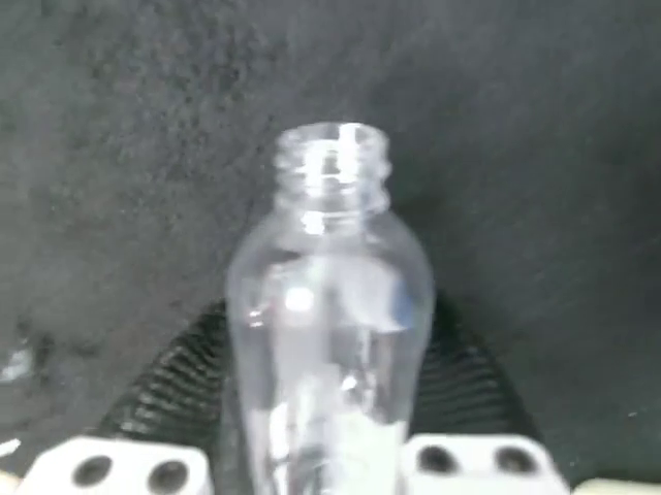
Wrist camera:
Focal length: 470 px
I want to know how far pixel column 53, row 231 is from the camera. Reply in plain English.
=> That's 12.9 cm.
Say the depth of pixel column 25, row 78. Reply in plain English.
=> Around 10.8 cm.
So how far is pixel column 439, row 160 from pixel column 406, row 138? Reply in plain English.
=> 0.9 cm or so.
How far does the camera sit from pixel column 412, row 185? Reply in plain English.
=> Maybe 10.8 cm.
